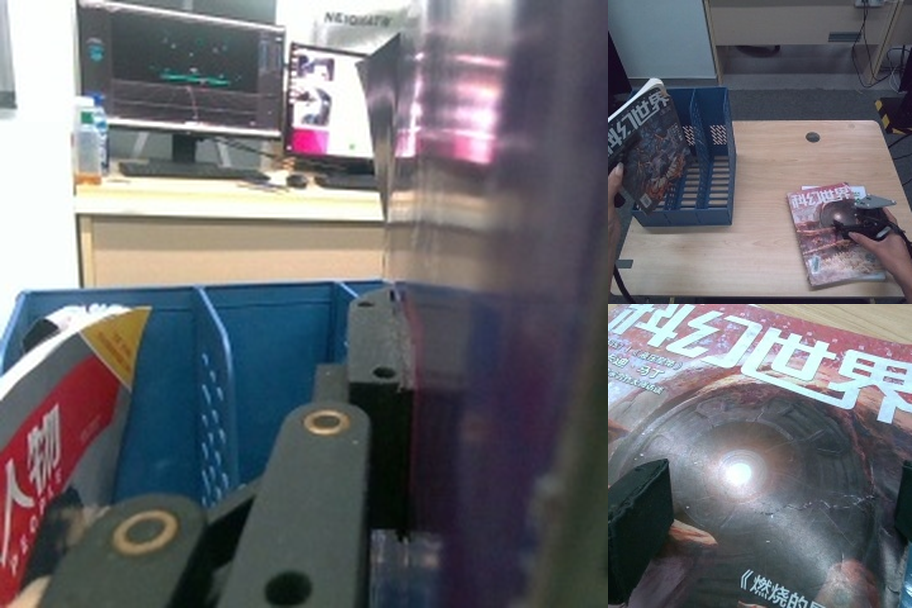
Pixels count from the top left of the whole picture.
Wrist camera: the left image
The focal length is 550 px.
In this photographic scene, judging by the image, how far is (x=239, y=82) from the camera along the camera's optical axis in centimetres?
177.6

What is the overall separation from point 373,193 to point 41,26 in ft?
3.128

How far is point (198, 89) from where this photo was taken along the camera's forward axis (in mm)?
1757

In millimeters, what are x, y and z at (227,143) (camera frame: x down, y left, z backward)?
(-548, 256, -1901)

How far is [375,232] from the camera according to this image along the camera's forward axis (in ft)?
5.326

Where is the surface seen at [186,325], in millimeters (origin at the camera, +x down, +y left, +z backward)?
(12, 63, -307)

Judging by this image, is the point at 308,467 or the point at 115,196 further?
the point at 115,196

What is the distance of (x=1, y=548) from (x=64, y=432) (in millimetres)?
61

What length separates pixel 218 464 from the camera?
0.268 metres

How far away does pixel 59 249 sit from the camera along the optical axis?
1401mm

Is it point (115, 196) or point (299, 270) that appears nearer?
point (115, 196)

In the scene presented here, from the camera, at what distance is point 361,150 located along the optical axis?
74.56 inches

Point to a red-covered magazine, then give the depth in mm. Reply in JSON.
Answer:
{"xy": [13, 482], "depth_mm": 188}

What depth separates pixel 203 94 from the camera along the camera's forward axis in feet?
5.795

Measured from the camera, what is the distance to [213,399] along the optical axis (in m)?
0.274

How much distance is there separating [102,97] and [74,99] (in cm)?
41.9

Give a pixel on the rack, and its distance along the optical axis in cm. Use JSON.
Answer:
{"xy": [267, 342], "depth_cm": 32.8}

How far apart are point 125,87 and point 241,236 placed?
0.624 metres

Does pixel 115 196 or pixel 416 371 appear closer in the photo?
pixel 416 371
